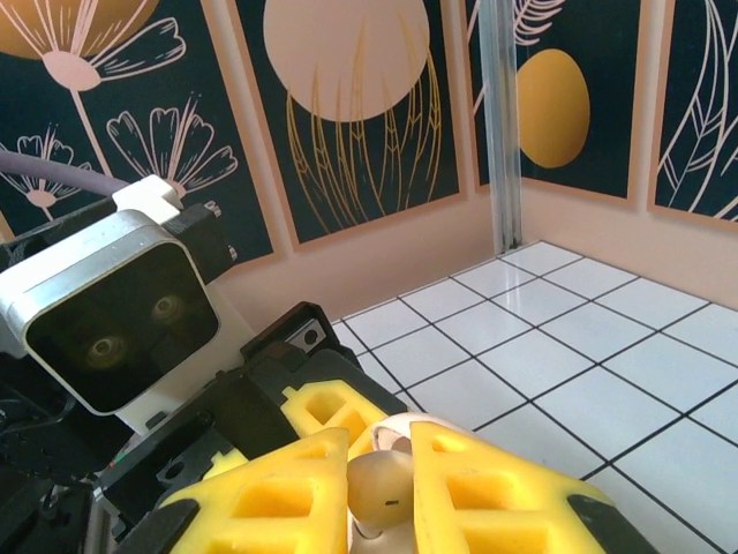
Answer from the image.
Question: what is distance of the spot at pixel 394,162 to the camera
No need to be exact.
Answer: The camera's distance to the spot at pixel 394,162 comes out to 0.75 metres.

Question: Give the 3D distance separating the spot at pixel 685,374 and the spot at pixel 394,162. No need to be exact.
Answer: The vector from the spot at pixel 685,374 to the spot at pixel 394,162 has a length of 0.50 metres.

Question: Depth to the spot at pixel 685,374, please. No need to be exact.
Answer: The spot at pixel 685,374 appears at a camera distance of 0.48 metres.

Question: Tell me how far into the scene the spot at pixel 88,423 sits, measured from the camera. No need to be exact.
Answer: The spot at pixel 88,423 sits 0.23 metres from the camera.

